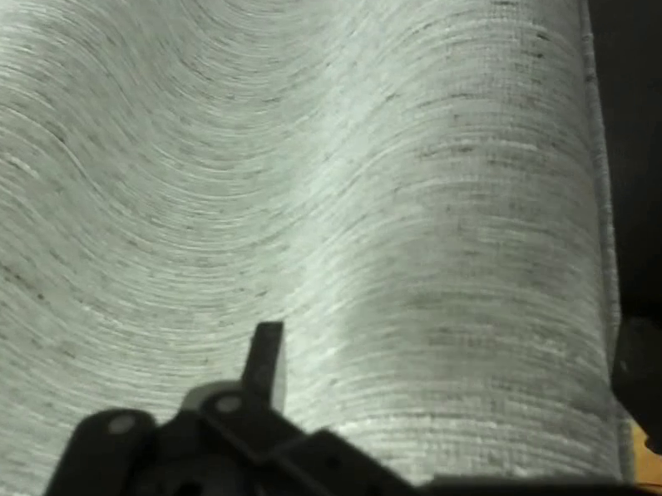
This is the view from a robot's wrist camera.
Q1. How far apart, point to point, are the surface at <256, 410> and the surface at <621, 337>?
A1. Best guess: 97 mm.

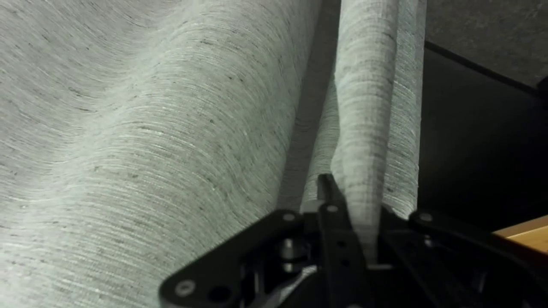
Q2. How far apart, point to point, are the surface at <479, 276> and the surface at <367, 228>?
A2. Best guess: 38 mm.

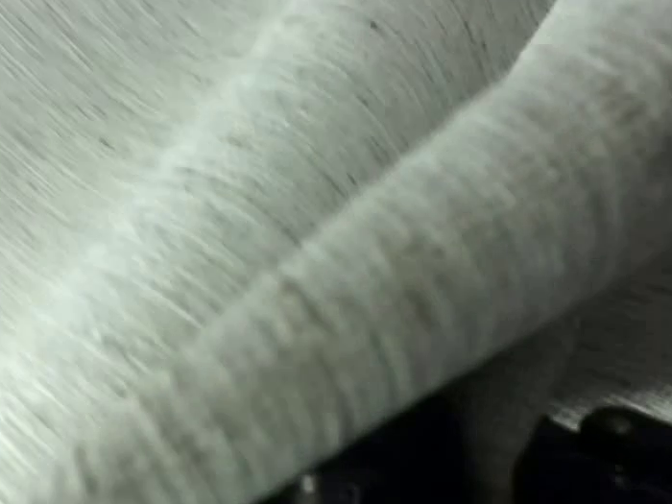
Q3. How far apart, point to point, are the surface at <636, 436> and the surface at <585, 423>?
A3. Best guess: 8 mm.

